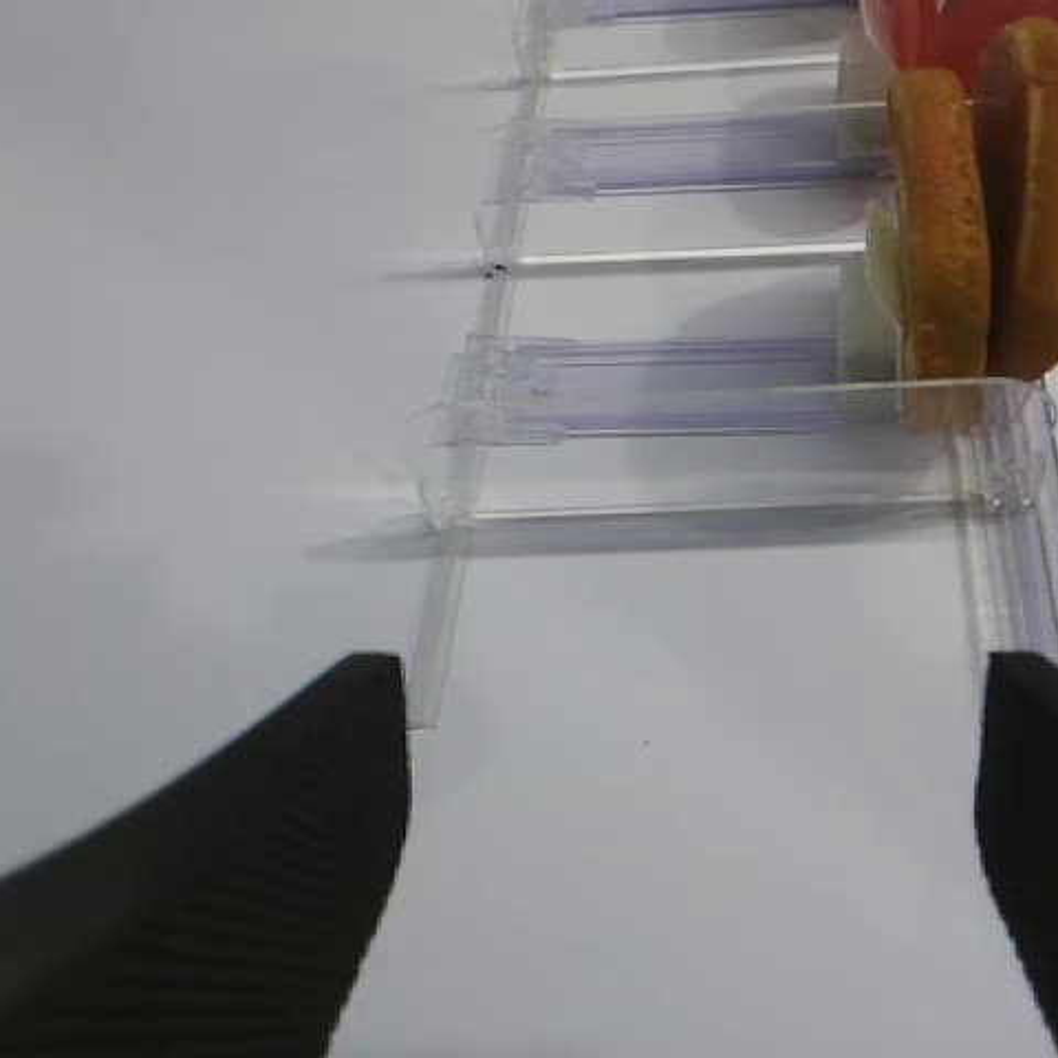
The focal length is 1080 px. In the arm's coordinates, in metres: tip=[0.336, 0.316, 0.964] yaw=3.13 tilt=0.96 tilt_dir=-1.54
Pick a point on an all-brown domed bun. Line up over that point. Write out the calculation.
All-brown domed bun: at (1043, 98)
Where the gripper would land: (733, 973)
Offset right in the image ≈ 0.082 m
Offset up in the image ≈ 0.172 m
Image right, in the arm's axes = (cos(yaw), sin(yaw)) = (cos(3.13), sin(3.13)) = (-1.000, 0.012)
Image up, in the arm's axes = (-sin(yaw), cos(yaw)) = (-0.012, -1.000)
Move = offset right × image right + offset up × image up = 0.082 × (-1.000, 0.012) + 0.172 × (-0.012, -1.000) = (-0.084, -0.171) m
Goal = tip + move = (0.336, 0.316) + (-0.084, -0.171) = (0.252, 0.145) m
Distance to move = √((-0.084)² + (-0.171)²) = 0.191 m
Lined up before the move (within 0.02 m)? 0.191 ≥ 0.02, so no
